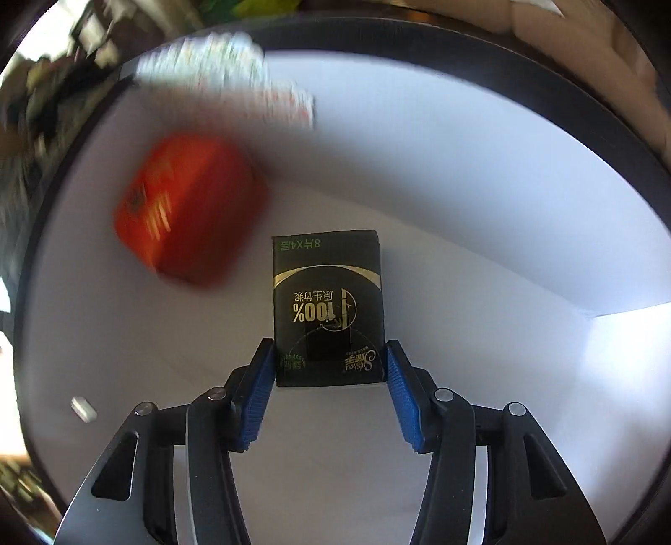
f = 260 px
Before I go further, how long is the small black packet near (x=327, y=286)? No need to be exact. 64 millimetres
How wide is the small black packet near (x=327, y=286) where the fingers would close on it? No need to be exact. 45 millimetres
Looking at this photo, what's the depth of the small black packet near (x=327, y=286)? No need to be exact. 108 millimetres
